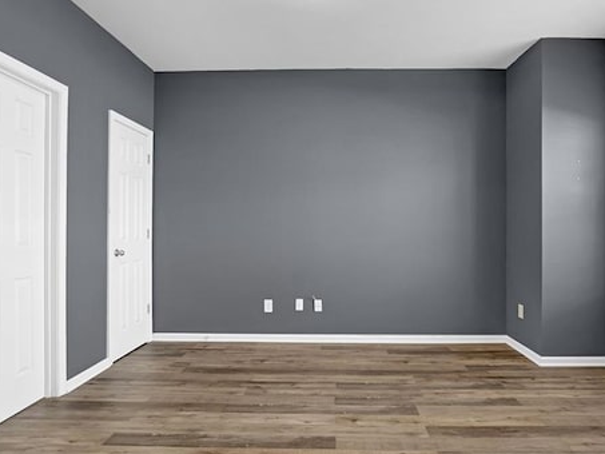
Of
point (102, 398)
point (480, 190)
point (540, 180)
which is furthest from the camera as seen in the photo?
point (480, 190)

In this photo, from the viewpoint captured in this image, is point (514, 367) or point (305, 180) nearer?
point (514, 367)

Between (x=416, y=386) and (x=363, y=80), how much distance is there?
3.00m

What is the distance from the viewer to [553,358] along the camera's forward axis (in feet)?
13.4

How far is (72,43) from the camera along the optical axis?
145 inches

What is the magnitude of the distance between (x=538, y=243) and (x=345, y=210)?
1.84 meters

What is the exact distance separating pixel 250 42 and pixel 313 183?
148 centimetres

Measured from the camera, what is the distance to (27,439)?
2.80m

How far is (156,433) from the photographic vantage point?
2.86 metres

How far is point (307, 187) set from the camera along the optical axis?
5.12 metres

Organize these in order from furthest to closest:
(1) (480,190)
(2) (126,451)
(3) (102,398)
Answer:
(1) (480,190), (3) (102,398), (2) (126,451)

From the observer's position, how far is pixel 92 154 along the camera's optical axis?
395 centimetres

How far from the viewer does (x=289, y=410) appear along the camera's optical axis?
3172 millimetres

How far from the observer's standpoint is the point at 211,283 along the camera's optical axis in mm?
5207

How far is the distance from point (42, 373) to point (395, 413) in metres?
2.32

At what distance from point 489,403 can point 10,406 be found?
9.67 ft

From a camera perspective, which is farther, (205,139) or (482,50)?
(205,139)

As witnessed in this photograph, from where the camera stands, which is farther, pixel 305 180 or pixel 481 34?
pixel 305 180

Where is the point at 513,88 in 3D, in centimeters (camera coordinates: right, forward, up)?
(203, 476, 133)

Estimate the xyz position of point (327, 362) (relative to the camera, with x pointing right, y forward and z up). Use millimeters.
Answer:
(220, 4293, -1152)

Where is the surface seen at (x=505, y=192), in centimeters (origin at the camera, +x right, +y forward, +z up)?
(203, 494, 34)

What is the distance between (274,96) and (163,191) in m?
1.48

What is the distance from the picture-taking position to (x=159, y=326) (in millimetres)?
5233
